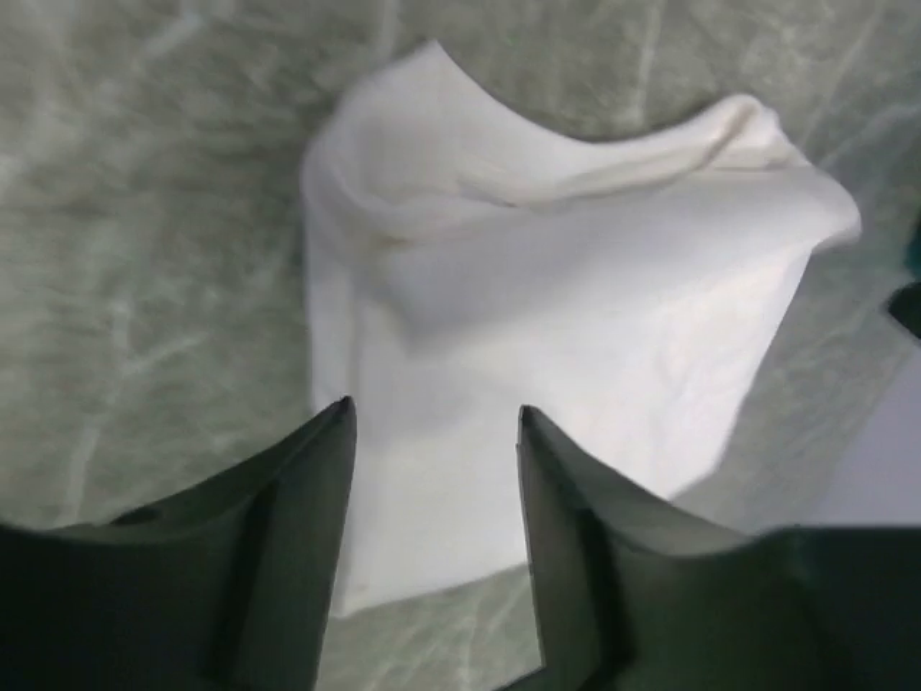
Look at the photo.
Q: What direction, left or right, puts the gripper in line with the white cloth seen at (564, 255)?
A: right
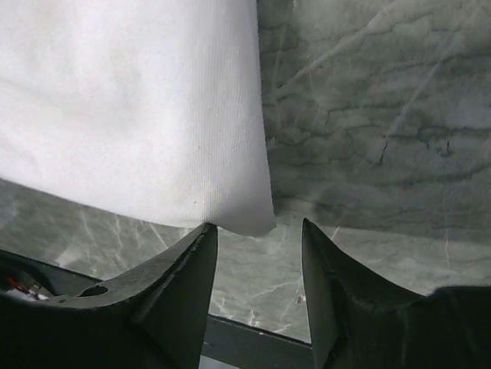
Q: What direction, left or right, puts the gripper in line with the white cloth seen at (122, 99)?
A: left
